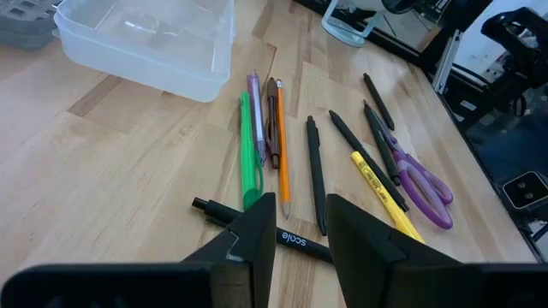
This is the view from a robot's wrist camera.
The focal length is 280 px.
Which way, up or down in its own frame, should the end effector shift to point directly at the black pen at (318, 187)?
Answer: Down
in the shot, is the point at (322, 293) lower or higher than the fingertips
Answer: Lower
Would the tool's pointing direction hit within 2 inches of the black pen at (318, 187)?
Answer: No
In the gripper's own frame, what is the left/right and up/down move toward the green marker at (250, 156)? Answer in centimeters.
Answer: Left 3.4 centimeters, then down 2.8 centimeters
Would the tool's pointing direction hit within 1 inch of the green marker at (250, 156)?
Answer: No
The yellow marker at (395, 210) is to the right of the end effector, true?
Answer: Yes
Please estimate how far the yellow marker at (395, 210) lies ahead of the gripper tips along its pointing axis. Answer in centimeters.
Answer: 15.2 centimeters
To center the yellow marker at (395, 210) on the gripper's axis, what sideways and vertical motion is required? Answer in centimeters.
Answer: Right 11.1 centimeters, then down 9.2 centimeters
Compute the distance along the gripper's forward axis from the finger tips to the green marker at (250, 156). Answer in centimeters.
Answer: 13.6 centimeters
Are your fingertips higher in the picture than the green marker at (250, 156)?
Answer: No
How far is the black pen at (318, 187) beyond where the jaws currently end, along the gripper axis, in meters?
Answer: 0.134 meters
